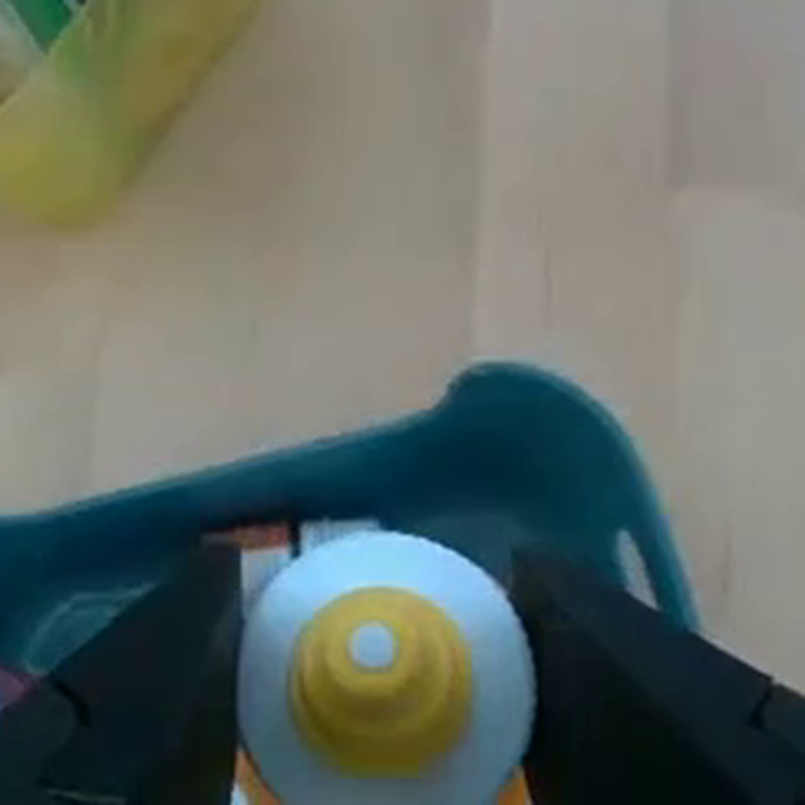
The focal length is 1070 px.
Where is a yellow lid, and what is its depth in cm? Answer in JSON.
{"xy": [381, 664], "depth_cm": 8.6}
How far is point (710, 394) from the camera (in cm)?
24.8
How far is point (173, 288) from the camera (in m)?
0.279
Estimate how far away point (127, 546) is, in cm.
23.8
